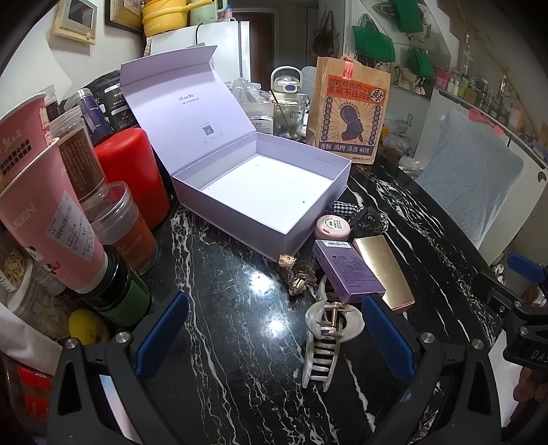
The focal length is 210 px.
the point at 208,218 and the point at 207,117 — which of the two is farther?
the point at 207,117

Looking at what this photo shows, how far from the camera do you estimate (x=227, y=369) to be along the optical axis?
0.584 ft

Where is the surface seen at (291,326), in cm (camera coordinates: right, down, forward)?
(2.1, 10.3, 21.3)

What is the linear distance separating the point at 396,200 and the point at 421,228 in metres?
0.081

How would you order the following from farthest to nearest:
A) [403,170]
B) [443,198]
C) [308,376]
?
1. [403,170]
2. [443,198]
3. [308,376]

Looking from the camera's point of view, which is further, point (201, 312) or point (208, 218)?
point (208, 218)

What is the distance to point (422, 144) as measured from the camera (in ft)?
4.489

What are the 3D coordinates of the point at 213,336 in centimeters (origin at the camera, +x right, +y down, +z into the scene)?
(-6.4, 11.4, 20.2)

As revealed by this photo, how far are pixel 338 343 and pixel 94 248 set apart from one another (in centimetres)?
25.5

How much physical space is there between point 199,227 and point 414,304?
13.04 inches

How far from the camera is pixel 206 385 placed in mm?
164

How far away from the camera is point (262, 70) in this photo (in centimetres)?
299.4

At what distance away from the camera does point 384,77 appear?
29.6 cm

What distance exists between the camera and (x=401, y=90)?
1.611 m

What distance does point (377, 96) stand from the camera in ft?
1.087

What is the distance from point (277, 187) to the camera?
0.375 m

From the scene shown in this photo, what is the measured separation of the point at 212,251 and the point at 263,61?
4.021 m
